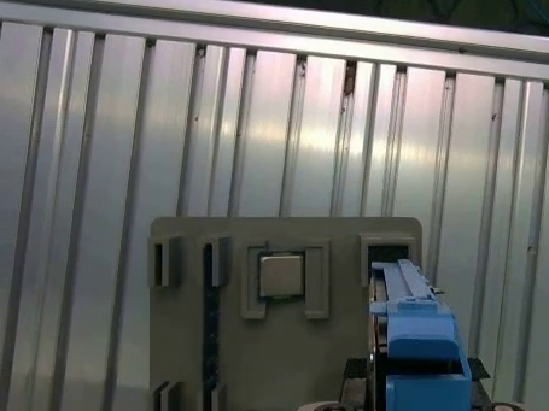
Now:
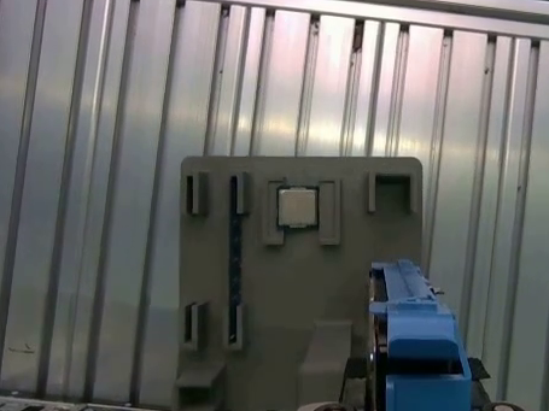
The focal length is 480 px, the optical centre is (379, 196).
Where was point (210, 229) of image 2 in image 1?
[183, 299]
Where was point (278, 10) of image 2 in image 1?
[259, 50]
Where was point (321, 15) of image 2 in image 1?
[308, 55]
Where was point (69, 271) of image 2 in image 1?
[25, 346]
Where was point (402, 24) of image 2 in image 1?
[399, 66]
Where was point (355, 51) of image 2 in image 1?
[346, 96]
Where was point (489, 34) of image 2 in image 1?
[496, 76]
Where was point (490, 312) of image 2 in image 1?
[498, 389]
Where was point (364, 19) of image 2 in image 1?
[357, 60]
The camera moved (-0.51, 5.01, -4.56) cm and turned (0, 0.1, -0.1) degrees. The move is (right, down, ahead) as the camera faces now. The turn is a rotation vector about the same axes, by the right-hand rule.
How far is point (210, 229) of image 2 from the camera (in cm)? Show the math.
Same point in image 1: (183, 299)
Lens distortion: small
Without the rotation = (183, 299) rotated by (0, -0.1, 0.1) degrees = (182, 299)
Shift in y = 299 - 229 = 70 px
Pixels from centre = 299 - 196 = 103 px
Depth = (focal length · move down - pixels from centre · move ahead) / shift = (480 · 5.01 - 103 · (-4.56)) / 70 = (2404.8 - (-469.68)) / 70 = 2874.48 / 70 = 41.1 cm
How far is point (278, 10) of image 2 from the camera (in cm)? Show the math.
Same point in image 1: (259, 50)
Lens distortion: small
Without the rotation = (259, 50) rotated by (0, -0.1, 0.1) degrees = (258, 50)
Shift in y = 50 - 10 = 40 px
Pixels from centre = 50 - 196 = -146 px
Depth = (focal length · move down - pixels from centre · move ahead) / shift = (480 · 5.01 - (-146) · (-4.56)) / 40 = (2404.8 - 665.76) / 40 = 1739.04 / 40 = 43.5 cm
